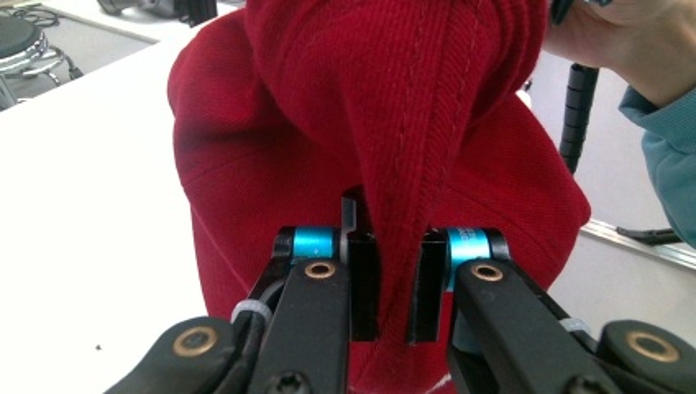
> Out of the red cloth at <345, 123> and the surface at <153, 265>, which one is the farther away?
The farther one is the surface at <153, 265>.
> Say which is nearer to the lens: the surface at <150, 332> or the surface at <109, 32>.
The surface at <150, 332> is the nearer one.
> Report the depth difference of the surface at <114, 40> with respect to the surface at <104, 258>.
by 163.8 cm
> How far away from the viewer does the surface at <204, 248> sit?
It's about 16.5 cm away.
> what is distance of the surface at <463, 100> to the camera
I'd say 8.0 cm.
